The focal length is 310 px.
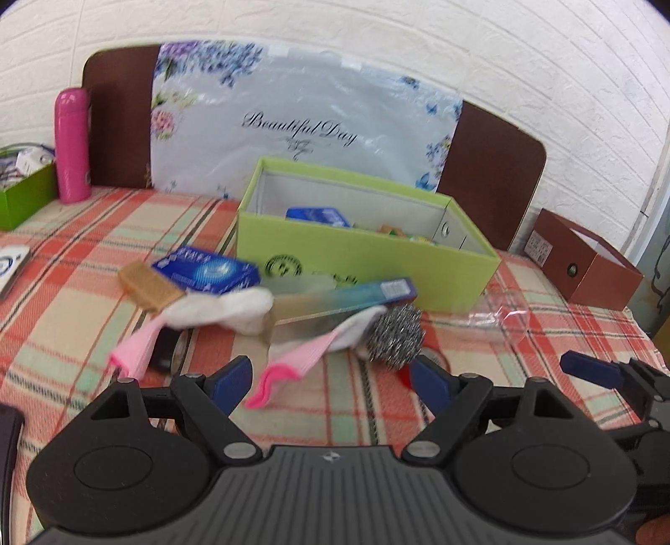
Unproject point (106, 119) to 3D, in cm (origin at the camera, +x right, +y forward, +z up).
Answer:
(-37.7, 36.7, 27.7)

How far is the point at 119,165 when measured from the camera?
420 millimetres

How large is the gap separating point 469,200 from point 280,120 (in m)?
0.35

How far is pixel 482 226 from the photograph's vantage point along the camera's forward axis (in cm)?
53.2

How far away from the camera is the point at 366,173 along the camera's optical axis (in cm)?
46.8

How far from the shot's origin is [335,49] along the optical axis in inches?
14.45

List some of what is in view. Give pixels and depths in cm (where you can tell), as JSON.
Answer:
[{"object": "long toothpaste box", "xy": [343, 297], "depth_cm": 26.2}, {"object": "steel scourer", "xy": [395, 333], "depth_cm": 24.9}, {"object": "darker green box", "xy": [25, 193]}, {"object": "light green open box", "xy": [356, 255], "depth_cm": 28.8}, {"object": "pink flask", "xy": [72, 144]}, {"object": "tan block", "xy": [146, 289], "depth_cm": 24.4}]

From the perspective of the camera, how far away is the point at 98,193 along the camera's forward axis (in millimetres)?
415

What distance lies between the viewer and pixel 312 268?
296 mm

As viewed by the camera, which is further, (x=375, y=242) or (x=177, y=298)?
(x=375, y=242)

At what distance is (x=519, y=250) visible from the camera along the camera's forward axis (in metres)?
0.59

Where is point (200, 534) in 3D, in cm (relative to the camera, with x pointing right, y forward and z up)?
(-2.1, 3.5, -4.1)

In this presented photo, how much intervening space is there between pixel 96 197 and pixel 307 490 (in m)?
0.56

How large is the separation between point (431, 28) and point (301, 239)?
15.99 inches

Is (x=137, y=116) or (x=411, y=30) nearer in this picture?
(x=411, y=30)

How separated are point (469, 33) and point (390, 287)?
1.457ft

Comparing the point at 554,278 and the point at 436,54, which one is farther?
the point at 554,278

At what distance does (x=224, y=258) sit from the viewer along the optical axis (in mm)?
284
